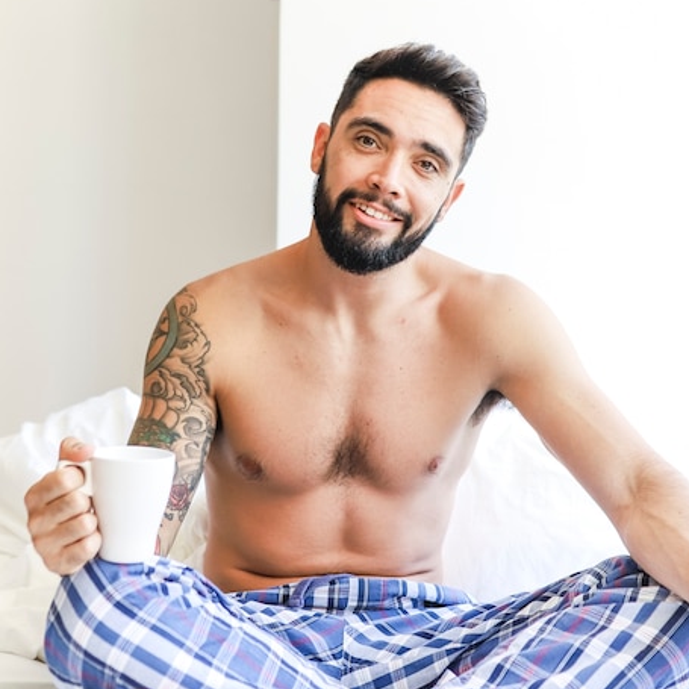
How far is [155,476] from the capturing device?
1.02 m

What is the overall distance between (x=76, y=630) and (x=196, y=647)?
0.11 metres

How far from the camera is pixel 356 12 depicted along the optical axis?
2069 millimetres

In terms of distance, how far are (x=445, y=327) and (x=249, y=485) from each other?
328 millimetres

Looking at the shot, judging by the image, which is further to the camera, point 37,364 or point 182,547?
point 37,364

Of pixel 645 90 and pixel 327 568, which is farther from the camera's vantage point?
pixel 645 90

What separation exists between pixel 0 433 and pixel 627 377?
1347mm

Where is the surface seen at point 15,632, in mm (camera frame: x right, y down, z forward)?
(-384, 337, 1431)

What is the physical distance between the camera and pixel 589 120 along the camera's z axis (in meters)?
2.11

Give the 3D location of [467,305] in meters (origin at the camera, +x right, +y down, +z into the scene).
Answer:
(0.16, -0.05, 1.60)

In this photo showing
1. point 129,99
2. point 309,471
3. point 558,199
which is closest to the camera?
point 309,471

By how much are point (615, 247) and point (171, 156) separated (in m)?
0.95

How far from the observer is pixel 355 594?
1.45 metres

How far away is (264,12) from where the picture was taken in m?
2.49

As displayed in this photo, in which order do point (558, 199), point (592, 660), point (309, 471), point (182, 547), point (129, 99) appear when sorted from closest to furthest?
point (592, 660)
point (309, 471)
point (182, 547)
point (558, 199)
point (129, 99)

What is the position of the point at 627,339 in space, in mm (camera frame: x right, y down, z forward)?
(496, -8, 2137)

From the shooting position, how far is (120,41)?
8.33 feet

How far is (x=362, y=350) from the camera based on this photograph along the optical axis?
1.59 meters

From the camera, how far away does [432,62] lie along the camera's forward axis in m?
1.57

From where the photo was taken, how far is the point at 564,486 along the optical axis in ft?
5.68

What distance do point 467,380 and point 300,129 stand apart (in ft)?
2.28

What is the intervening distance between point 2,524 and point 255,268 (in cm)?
56

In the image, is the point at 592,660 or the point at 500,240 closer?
the point at 592,660
